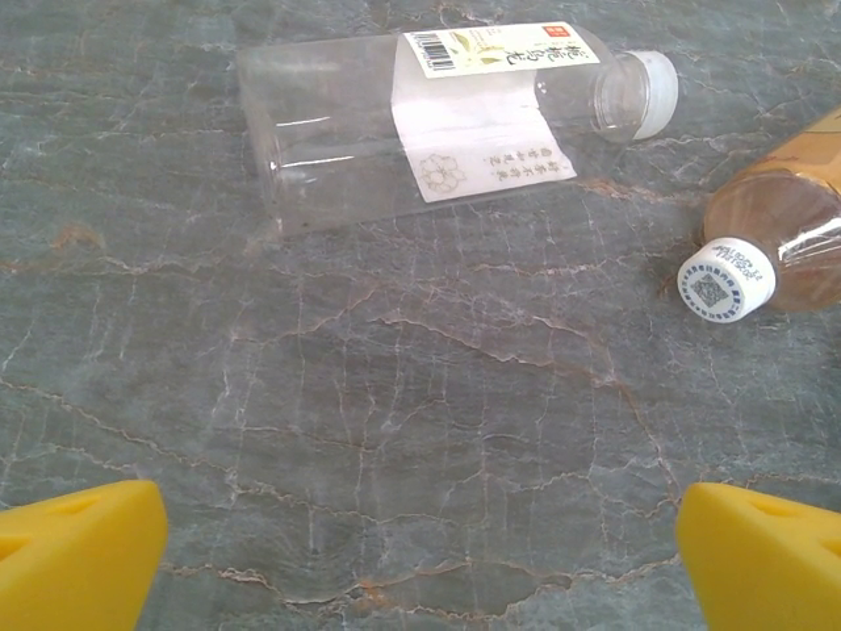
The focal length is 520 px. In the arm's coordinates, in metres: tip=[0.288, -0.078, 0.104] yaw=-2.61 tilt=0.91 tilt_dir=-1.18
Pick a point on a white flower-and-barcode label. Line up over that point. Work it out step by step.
White flower-and-barcode label: at (475, 132)
Where the gripper would land: (376, 535)
Gap right in the picture ~ 0.034 m
Gap up in the picture ~ 0.152 m
Picture right, in the arm's axes = (cos(yaw), sin(yaw)) = (cos(-2.61), sin(-2.61)) = (-0.862, -0.507)
Picture up, in the arm's axes = (-sin(yaw), cos(yaw)) = (0.507, -0.862)
Move = gap right * picture right + gap up * picture up = 0.034 * (-0.862, -0.507) + 0.152 * (0.507, -0.862) = (0.048, -0.148) m
New position = tip + move = (0.288, -0.078) + (0.048, -0.148) = (0.336, -0.226) m
Length of the move = sqrt(0.048**2 + (-0.148)**2) = 0.156 m
Lined up before moving (within 0.02 m)? 0.156 >= 0.02, so no
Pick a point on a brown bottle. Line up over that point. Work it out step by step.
Brown bottle: at (772, 224)
Where the gripper would land: (376, 535)
Gap right in the picture ~ 0.148 m
Gap up in the picture ~ 0.110 m
Picture right, in the arm's axes = (cos(yaw), sin(yaw)) = (cos(-2.61), sin(-2.61)) = (-0.862, -0.507)
Picture up, in the arm's axes = (-sin(yaw), cos(yaw)) = (0.507, -0.862)
Move = gap right * picture right + gap up * picture up = 0.148 * (-0.862, -0.507) + 0.110 * (0.507, -0.862) = (-0.072, -0.170) m
New position = tip + move = (0.288, -0.078) + (-0.072, -0.170) = (0.216, -0.248) m
Length of the move = sqrt((-0.072)**2 + (-0.170)**2) = 0.185 m
Lined up before moving (within 0.02 m)? 0.185 >= 0.02, so no
